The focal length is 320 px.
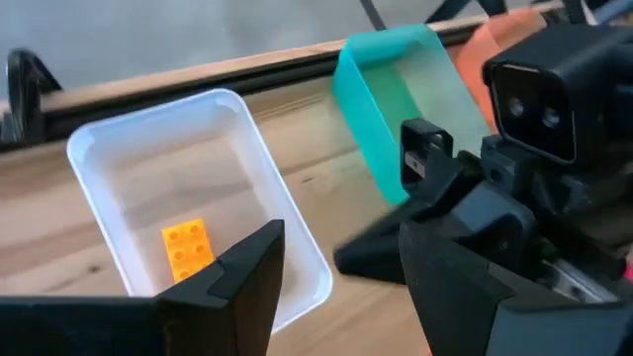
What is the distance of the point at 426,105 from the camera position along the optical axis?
16.13 inches

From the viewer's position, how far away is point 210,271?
2.73 inches

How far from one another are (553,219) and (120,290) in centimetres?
29.3

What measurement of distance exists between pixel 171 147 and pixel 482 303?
292 mm

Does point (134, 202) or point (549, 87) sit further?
point (134, 202)

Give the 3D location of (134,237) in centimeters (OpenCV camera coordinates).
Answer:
(-15.4, 4.8, 26.6)

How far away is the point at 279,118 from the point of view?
0.345m

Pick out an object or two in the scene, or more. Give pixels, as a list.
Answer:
- clear bin (99, 148)

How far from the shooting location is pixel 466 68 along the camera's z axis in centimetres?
45.6

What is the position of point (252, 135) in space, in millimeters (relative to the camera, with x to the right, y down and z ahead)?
(-56, -39, 276)

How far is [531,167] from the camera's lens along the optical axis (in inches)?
5.66

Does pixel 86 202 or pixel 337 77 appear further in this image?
pixel 337 77

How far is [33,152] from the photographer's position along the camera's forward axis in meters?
0.261

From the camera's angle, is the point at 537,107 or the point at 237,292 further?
the point at 537,107

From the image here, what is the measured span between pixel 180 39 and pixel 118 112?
3.817 ft

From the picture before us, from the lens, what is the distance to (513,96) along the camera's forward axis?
0.138 metres

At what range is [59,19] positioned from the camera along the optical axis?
44.87 inches

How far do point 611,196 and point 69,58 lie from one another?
4.771 feet
